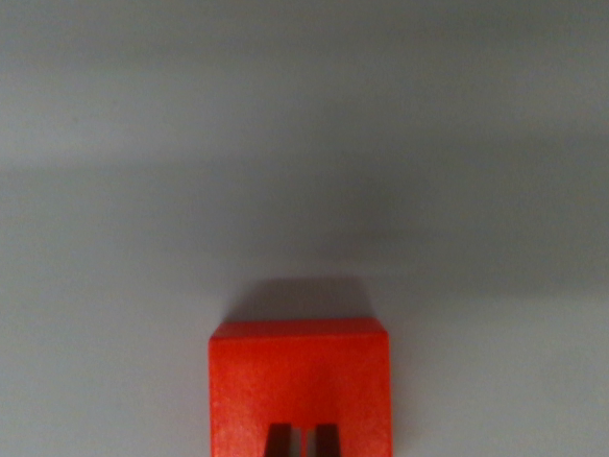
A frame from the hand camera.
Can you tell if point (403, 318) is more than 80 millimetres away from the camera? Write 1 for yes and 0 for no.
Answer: 1
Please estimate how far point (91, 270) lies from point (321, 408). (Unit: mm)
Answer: 71 millimetres
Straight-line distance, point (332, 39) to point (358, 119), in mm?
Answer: 22 millimetres
